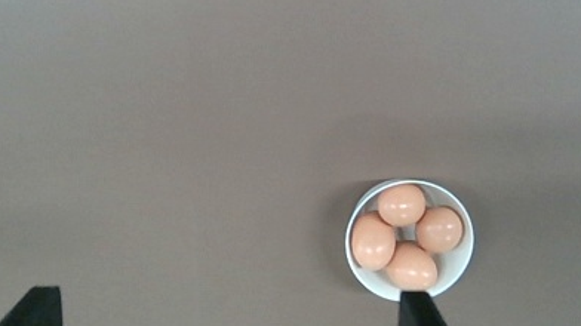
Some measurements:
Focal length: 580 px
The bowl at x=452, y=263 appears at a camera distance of 53.3 cm.
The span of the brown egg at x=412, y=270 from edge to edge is 4.4 cm.
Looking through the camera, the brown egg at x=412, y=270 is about 51.9 cm away.
